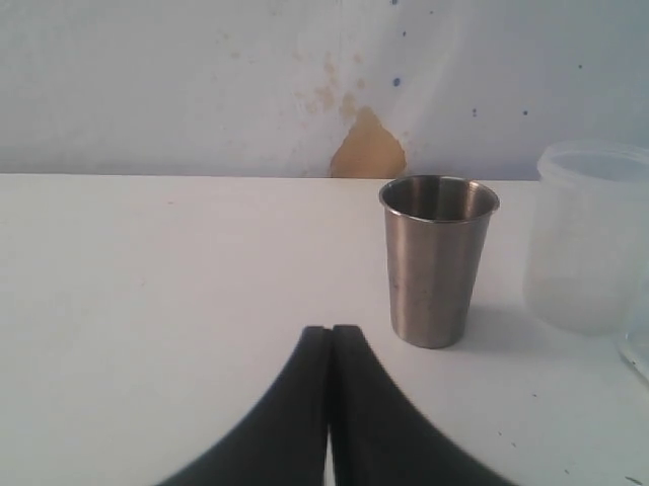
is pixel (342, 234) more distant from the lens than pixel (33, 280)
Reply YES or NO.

YES.

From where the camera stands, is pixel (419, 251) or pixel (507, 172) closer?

Pixel (419, 251).

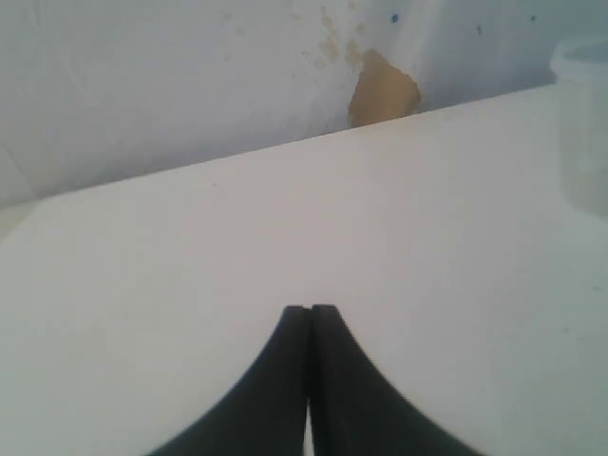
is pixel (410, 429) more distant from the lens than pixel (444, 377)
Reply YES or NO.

NO.

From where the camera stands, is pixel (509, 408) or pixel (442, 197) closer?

Pixel (509, 408).

